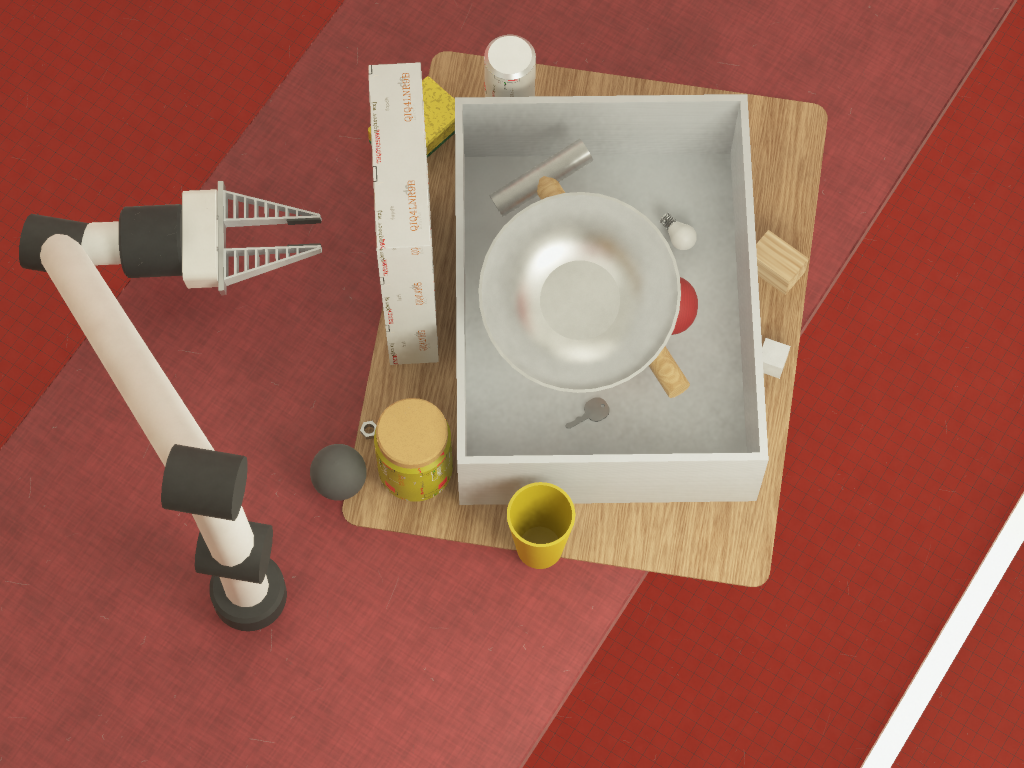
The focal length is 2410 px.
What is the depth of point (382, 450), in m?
2.34
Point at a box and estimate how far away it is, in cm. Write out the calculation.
Location: (403, 212)
Edge pixels: (375, 215), (429, 212)
Size in the image = sqrt((429 - 375)**2 + (215 - 212)**2) = 54 px
Actual size ~ 5.0 cm
Distance from the camera = focal length * actual size / size in the image = 2410 * 5.0 / 54 = 223.1 cm
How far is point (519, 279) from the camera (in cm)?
240.1
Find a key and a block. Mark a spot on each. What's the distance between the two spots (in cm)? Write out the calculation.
Key: at (592, 412), depth ~ 246.2 cm
Block: at (779, 262), depth ~ 249.5 cm
Offset across the image ~ 24.9 cm
Depth offset = 249.5 - 246.2 = 3.3 cm
Straight-line distance = sqrt(offset across the image**2 + depth offset**2) = sqrt(24.9**2 + 3.3**2) = 25.1 cm
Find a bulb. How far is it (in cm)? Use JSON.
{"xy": [679, 232], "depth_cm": 251.2}
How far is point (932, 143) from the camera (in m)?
3.44
